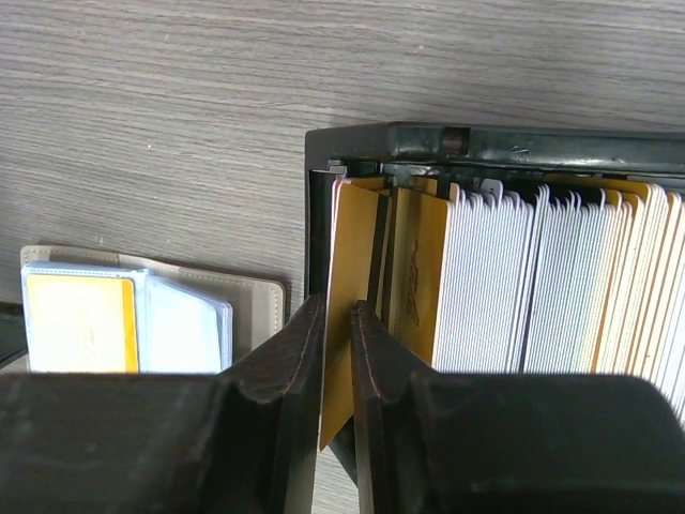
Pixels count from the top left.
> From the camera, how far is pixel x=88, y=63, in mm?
From where the picture was taken, pixel x=88, y=63 is about 210 mm away.
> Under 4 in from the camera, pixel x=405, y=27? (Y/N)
N
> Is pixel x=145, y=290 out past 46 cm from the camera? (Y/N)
N
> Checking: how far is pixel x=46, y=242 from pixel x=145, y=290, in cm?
A straight line from pixel x=46, y=242 to pixel x=145, y=290 would be 8 cm long.
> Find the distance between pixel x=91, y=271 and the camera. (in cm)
The estimated depth of pixel x=91, y=271 from the camera is 22 cm.
